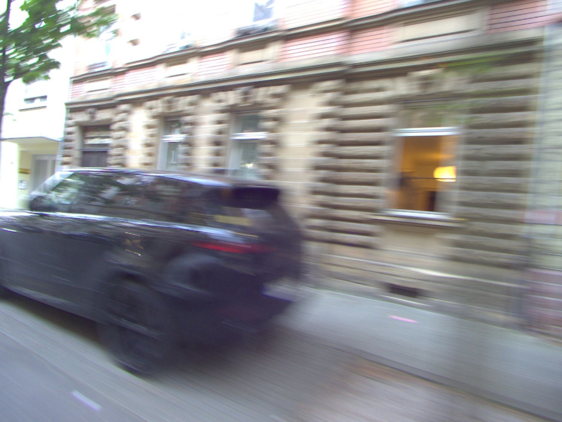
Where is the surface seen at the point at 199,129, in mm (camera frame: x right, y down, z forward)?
(-1991, -1922, 8499)

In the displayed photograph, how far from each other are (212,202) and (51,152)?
12.3 metres

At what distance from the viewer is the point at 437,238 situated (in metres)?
5.89

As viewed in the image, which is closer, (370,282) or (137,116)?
(370,282)

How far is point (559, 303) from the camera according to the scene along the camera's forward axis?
16.0 ft

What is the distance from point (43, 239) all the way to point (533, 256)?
635 centimetres

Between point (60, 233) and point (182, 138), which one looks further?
point (182, 138)

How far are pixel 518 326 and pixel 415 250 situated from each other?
70.2 inches

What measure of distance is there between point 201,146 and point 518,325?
709cm

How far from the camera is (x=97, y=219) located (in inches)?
129

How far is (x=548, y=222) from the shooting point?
5067 millimetres

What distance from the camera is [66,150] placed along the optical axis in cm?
1159

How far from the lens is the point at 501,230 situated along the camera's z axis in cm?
241

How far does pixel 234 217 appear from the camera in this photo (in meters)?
2.97

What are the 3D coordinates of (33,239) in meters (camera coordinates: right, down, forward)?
(-2.66, 0.30, 3.67)

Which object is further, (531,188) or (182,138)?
(182,138)

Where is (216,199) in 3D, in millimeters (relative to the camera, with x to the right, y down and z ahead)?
(-540, -93, 2905)

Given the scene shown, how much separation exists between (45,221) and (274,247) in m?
2.55

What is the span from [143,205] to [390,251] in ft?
15.0

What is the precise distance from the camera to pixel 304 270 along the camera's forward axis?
11.3ft

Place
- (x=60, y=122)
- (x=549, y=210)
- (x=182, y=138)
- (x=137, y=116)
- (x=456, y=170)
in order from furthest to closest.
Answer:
(x=60, y=122), (x=137, y=116), (x=182, y=138), (x=456, y=170), (x=549, y=210)

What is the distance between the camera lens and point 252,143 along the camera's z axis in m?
8.17

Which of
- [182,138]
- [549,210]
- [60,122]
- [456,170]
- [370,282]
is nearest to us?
[549,210]
